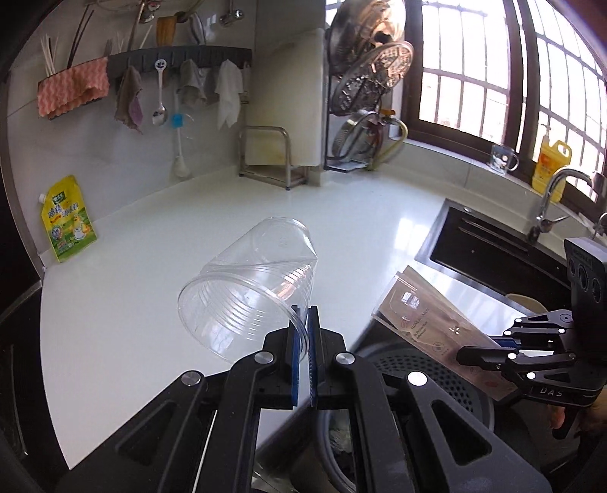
[request] Find the distance between the white counter near (x=189, y=242) and the metal rack near (x=271, y=157). Measure in centimeters. Roughly is fine.
[reply] 34
[request] Pixel (x=361, y=250) to the black sink near (x=489, y=250), how far, in centimeters? Roughly is fine.
[reply] 50
[request] how far is it pixel (x=338, y=337) to pixel (x=321, y=127)
Measure in centimeters. Roughly is fine.
[reply] 53
[request] What depth does the camera see the white counter near (x=189, y=242) at, in centimeters? Roughly is fine.
[reply] 39
[request] Along the viewing direction, how far away is the black sink near (x=489, y=250), in centimeters? Roughly is fine.
[reply] 55
